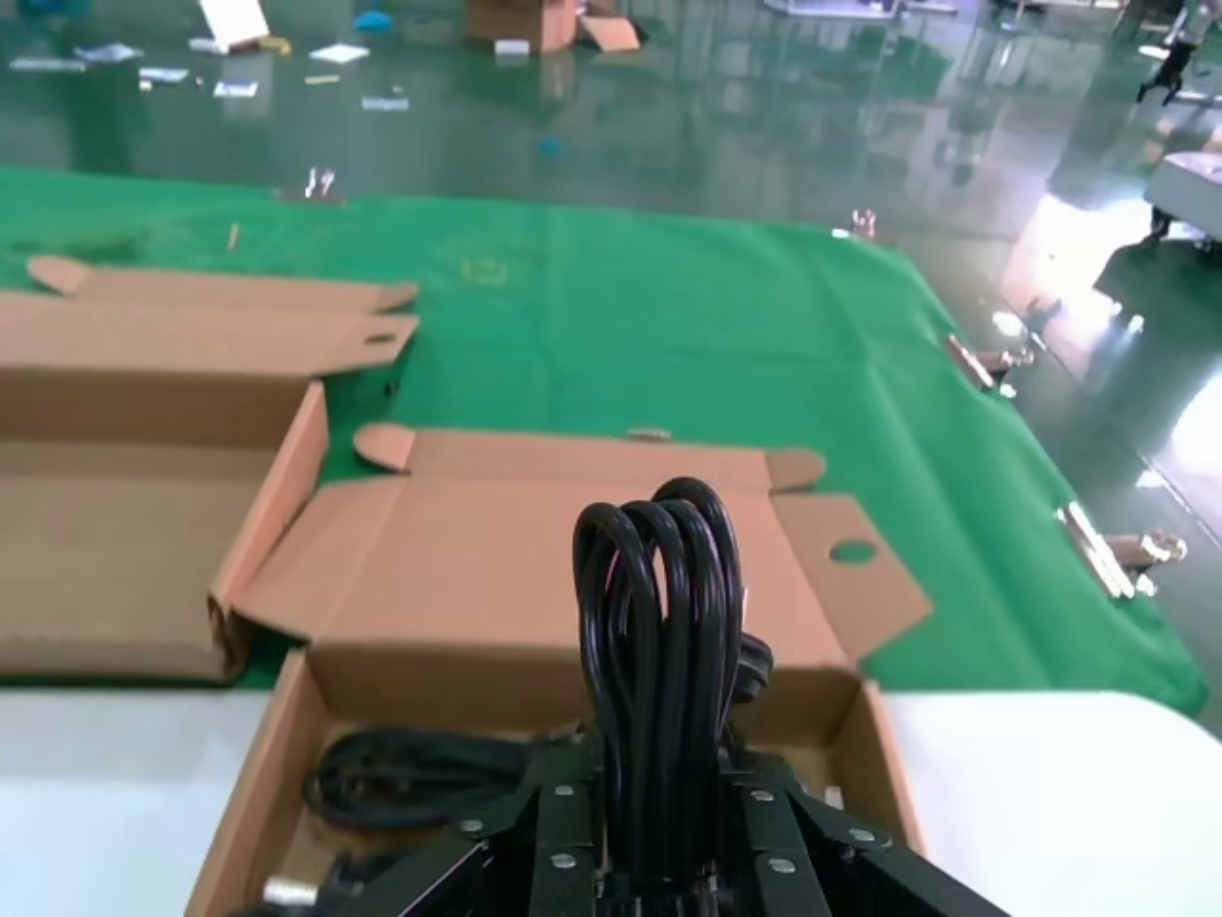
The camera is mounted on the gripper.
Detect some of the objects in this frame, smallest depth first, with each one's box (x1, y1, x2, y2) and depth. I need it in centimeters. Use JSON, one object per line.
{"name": "open cardboard box", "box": [187, 424, 928, 917], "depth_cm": 35.8}
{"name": "open cardboard box", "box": [0, 258, 418, 680], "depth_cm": 47.2}
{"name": "metal clip", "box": [1056, 501, 1188, 600], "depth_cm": 49.1}
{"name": "green cloth", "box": [0, 172, 1207, 713], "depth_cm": 64.0}
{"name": "white paper sheet", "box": [309, 44, 369, 65], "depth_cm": 377.4}

